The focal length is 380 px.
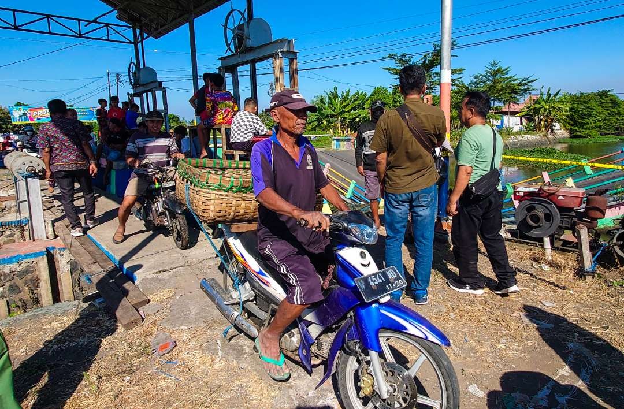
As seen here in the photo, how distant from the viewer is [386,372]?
6.99 feet

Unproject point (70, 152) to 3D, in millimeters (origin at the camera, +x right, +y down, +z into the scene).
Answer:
(-3556, -762, 5652)

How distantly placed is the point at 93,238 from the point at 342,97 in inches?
1085

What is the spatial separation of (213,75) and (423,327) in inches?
209

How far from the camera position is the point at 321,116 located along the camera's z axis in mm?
31719

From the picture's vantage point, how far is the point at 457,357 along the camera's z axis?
9.44ft

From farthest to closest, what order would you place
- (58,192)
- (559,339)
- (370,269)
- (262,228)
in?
(58,192), (559,339), (262,228), (370,269)

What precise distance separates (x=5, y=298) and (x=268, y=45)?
5.68 m

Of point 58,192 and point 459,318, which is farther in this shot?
point 58,192

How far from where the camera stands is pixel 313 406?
245cm

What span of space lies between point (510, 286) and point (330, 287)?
226 cm

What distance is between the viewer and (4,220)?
22.9 ft

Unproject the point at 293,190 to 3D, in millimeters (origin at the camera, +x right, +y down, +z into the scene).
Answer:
(-120, -87, 2449)

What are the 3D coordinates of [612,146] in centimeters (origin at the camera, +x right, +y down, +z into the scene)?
(2699, -521, 3441)

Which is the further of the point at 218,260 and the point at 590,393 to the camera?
the point at 218,260

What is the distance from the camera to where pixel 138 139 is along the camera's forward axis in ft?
17.6

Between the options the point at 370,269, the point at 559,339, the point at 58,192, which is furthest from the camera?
the point at 58,192

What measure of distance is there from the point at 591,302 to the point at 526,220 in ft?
5.13

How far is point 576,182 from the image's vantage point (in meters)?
6.01

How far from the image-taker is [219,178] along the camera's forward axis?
3.29 m

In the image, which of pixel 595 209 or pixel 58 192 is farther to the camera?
pixel 58 192

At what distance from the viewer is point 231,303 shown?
318 centimetres

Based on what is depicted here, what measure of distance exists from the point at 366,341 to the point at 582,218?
4.18 m
